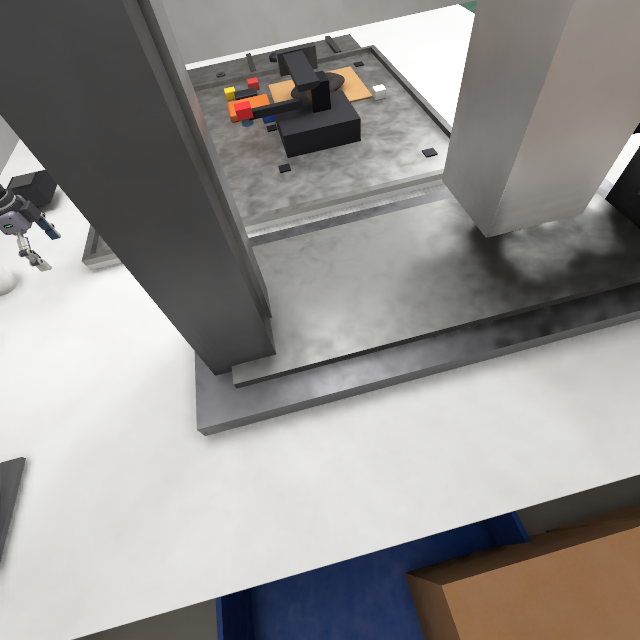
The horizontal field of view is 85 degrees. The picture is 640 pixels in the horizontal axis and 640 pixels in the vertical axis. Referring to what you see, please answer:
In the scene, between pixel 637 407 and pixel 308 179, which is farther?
pixel 308 179

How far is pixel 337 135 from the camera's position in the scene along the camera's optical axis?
3.679 feet

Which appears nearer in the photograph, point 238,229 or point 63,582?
point 238,229

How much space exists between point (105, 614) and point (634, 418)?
0.91m

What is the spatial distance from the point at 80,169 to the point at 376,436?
57.1cm

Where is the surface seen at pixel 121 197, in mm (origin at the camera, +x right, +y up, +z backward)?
(-208, 128, -364)

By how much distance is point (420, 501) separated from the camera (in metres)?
0.57

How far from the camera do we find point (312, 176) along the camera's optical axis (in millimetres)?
1071

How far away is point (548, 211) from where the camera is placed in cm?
65.5

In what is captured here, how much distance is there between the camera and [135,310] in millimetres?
868

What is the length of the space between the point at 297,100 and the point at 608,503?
5.606 ft

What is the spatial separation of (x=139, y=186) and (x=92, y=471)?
56.6 cm

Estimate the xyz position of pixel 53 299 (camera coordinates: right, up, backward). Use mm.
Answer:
(-706, 54, -922)

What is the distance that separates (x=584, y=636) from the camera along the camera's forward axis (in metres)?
0.53

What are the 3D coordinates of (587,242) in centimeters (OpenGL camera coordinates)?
(58.1, 16.8, -75.6)

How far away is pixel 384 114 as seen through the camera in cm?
123.6

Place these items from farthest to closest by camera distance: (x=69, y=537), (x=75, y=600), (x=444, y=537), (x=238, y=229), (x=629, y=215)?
(x=444, y=537) → (x=629, y=215) → (x=69, y=537) → (x=75, y=600) → (x=238, y=229)

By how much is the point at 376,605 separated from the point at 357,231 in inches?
45.38

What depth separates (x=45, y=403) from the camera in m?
0.74

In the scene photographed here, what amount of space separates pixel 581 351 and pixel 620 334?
9.3 centimetres

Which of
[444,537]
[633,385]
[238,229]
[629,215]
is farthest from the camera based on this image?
[444,537]

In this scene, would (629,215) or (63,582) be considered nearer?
(63,582)

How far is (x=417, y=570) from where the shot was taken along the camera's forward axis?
1.07 meters
